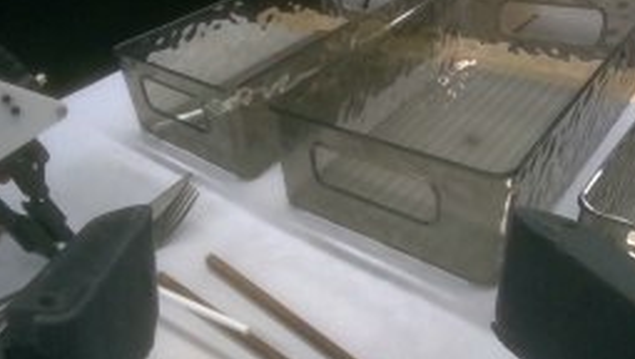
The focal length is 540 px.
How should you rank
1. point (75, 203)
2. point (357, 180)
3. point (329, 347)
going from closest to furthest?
point (329, 347), point (357, 180), point (75, 203)

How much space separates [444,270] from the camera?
12.24 inches

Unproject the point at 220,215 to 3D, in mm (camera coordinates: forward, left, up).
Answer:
(374, 68, -25)

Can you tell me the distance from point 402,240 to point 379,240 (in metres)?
0.018

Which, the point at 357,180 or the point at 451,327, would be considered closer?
the point at 451,327

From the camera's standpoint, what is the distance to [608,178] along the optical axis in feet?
0.845

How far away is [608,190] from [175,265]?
24.4 centimetres

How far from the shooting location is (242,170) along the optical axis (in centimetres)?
40.0

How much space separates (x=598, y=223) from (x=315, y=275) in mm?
153

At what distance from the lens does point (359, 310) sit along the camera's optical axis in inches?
11.61

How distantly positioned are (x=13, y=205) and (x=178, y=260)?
169 mm

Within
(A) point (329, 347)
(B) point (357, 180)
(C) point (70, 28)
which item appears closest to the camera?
(A) point (329, 347)

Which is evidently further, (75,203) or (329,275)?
(75,203)

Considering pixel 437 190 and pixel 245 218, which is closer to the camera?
pixel 437 190

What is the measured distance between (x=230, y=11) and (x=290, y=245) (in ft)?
0.919

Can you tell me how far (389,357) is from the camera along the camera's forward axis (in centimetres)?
26.8

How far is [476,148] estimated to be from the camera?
404 mm

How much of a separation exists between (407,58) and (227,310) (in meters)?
0.257

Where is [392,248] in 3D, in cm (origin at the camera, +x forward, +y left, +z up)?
(32.9, -4.4, -4.2)

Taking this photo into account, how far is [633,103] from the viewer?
0.435 metres

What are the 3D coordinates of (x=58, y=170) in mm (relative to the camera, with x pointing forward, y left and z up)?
(445, 220, 7)

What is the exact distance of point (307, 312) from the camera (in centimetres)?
29.6

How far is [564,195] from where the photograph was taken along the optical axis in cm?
35.1
